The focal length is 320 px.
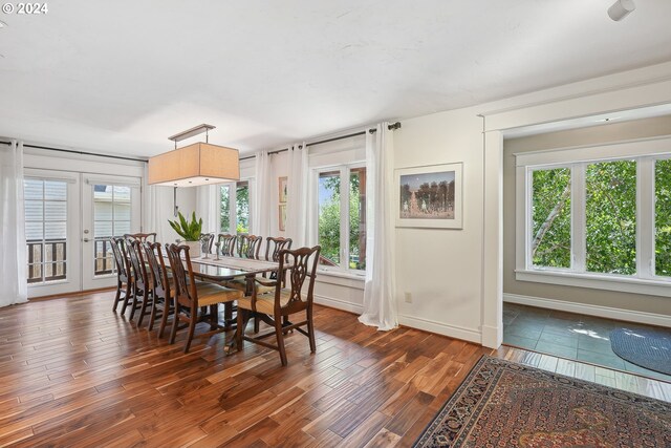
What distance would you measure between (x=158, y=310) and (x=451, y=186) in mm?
3721

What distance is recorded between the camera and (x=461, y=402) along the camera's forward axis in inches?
87.5

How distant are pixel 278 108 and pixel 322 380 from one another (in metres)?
2.66

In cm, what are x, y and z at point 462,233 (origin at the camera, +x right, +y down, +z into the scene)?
(134, 10, 337)

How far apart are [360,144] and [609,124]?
308 cm

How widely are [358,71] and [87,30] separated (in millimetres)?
1810

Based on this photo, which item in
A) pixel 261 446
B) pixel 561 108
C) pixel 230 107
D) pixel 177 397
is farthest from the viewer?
pixel 230 107

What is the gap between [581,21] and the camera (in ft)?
6.17

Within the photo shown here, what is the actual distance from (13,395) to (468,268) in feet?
12.8

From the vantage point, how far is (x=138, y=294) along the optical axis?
4246mm

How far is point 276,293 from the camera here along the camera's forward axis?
9.23ft

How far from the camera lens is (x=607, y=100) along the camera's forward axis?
2.61 m

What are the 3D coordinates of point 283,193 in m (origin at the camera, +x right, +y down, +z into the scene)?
(-0.85, -0.50, 5.23)

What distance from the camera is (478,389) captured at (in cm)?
238

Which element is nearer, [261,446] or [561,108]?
[261,446]

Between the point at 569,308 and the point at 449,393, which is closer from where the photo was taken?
the point at 449,393

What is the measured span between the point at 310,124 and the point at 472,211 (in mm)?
2144

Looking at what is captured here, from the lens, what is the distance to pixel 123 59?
235cm

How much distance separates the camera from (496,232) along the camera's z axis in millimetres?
3154

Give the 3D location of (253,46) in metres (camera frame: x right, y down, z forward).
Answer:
(-0.56, -1.21, 2.19)

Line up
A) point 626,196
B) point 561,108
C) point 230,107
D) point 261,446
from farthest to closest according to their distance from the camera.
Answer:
point 626,196, point 230,107, point 561,108, point 261,446

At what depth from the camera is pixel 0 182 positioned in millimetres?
4547

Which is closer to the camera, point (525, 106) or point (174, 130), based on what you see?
point (525, 106)
